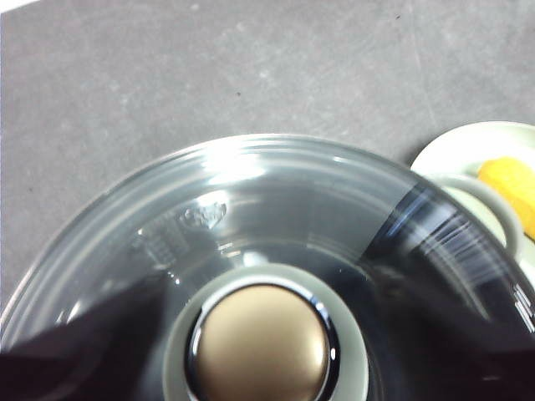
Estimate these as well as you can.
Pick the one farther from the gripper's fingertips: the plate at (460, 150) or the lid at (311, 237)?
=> The plate
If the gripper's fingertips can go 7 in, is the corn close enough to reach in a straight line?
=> No
